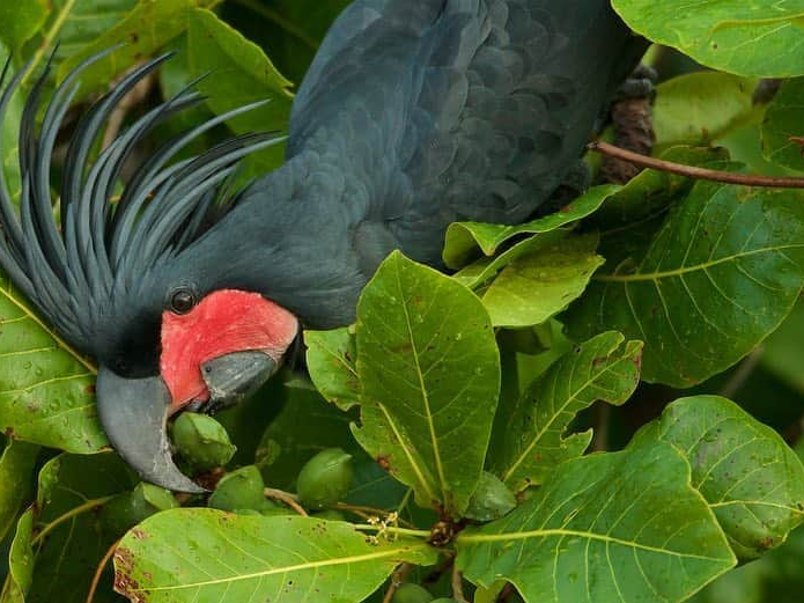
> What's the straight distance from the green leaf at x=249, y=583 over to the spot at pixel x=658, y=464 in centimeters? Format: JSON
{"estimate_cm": 21.5}
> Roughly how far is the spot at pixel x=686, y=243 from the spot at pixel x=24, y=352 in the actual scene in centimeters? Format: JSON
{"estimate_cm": 39.0}
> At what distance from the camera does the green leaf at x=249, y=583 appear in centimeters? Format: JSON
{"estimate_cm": 99.7}
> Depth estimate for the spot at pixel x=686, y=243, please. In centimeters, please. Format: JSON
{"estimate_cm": 112.8}
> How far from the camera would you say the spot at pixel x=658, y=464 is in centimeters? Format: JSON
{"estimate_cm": 95.6}
